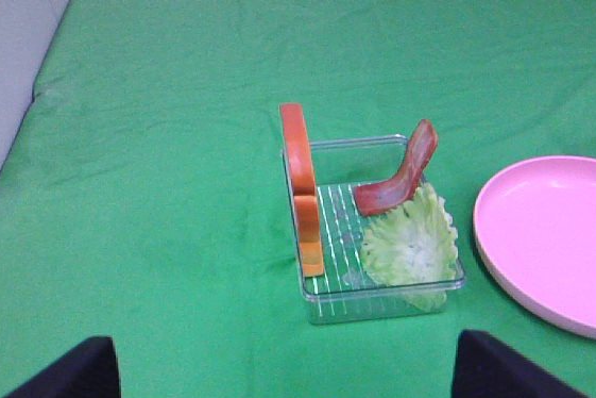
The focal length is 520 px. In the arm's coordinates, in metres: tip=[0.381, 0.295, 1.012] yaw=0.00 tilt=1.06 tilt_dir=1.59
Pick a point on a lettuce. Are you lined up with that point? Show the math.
Lettuce: at (409, 242)
Where the gripper would land, going straight down: below the picture
Error right in the picture ≈ 0.119 m
Error up in the picture ≈ 0.262 m
Picture right, in the arm's axes = (cos(yaw), sin(yaw)) = (cos(0.00), sin(0.00)) = (1.000, 0.000)
Picture up, in the arm's axes = (-sin(yaw), cos(yaw)) = (0.000, 1.000)
Move = error right × picture right + error up × picture up = 0.119 × (1.000, 0.000) + 0.262 × (0.000, 1.000) = (0.119, 0.262) m
New position = tip + move = (0.381, 0.295) + (0.119, 0.262) = (0.500, 0.557) m
Length of the move = √(0.119² + 0.262²) = 0.288 m
Lined up (within 0.02 m)? 0.288 ≥ 0.02, so no
